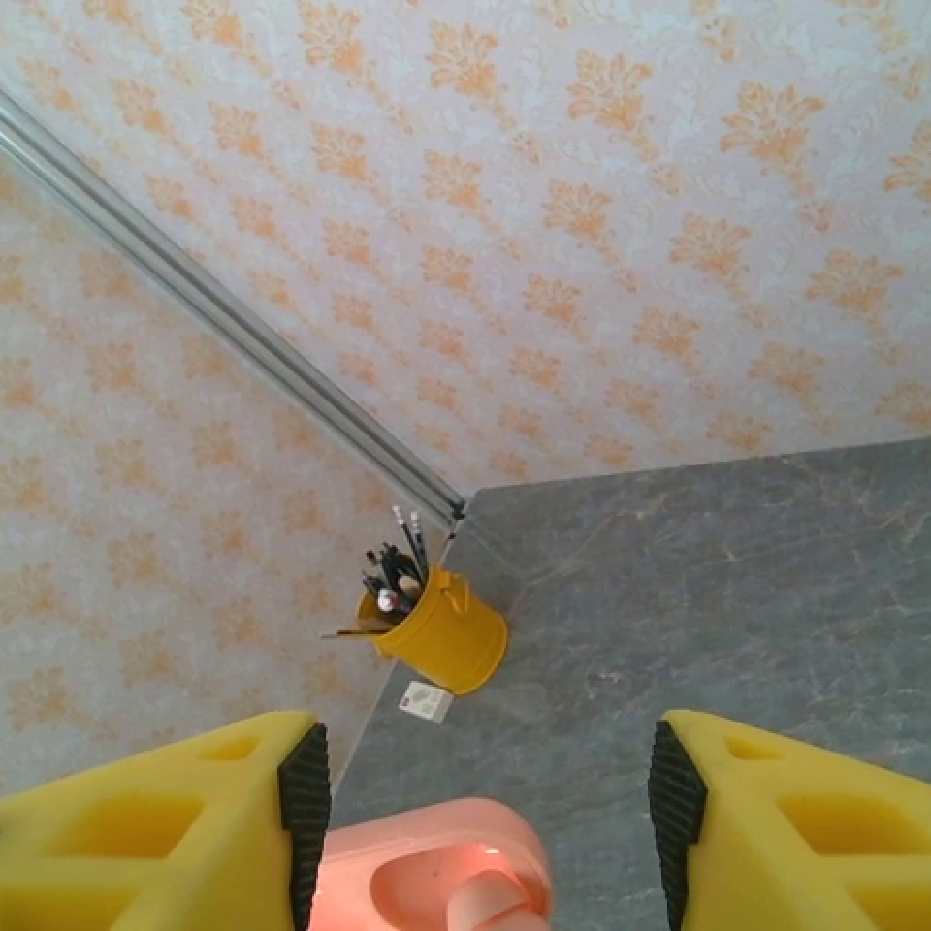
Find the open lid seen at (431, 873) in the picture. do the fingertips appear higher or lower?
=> Higher
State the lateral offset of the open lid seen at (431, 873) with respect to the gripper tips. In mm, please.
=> Left by 11 mm
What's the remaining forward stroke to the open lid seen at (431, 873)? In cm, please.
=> 2.3 cm
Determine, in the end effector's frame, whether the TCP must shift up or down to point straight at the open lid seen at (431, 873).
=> Down
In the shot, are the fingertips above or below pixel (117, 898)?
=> Above
